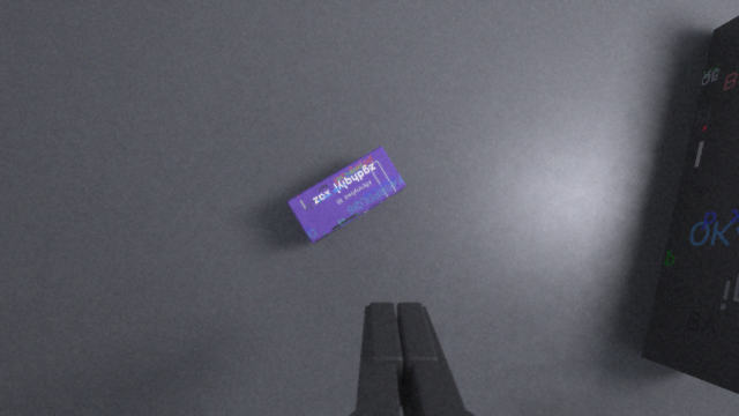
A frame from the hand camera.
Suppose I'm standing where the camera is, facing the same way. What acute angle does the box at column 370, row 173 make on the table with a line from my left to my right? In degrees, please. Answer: 32°
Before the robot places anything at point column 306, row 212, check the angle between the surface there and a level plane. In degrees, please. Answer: 0°
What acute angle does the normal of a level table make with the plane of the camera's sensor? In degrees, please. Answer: 83°
